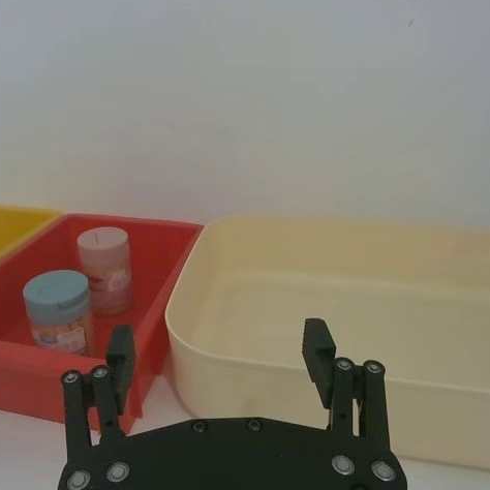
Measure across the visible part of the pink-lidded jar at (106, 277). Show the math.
Actual size ≈ 8.8 cm
Edge pixels: (100, 227), (112, 314)
Apparent size = √((112 − 100)² + (314 − 227)²) = 88 px
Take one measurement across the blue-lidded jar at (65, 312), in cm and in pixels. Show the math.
Actual size ≈ 4.4 cm
Edge pixels: (28, 316), (88, 310)
Apparent size = √((88 − 28)² + (316 − 310)²) = 60 px
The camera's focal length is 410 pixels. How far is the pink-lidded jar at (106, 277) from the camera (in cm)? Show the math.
Depth = focal length × actual size / apparent size = 410 × 8.8 / 88 = 41.0 cm
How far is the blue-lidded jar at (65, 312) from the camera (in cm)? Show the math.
Depth = focal length × actual size / apparent size = 410 × 4.4 / 60 = 30.1 cm
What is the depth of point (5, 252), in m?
0.394
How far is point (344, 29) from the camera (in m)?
0.402
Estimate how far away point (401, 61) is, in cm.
40.4
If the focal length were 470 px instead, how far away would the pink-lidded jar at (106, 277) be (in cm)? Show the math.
Depth = focal length × actual size / apparent size = 470 × 8.8 / 88 = 47.0 cm
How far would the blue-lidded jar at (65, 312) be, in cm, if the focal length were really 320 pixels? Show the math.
Depth = focal length × actual size / apparent size = 320 × 4.4 / 60 = 23.5 cm
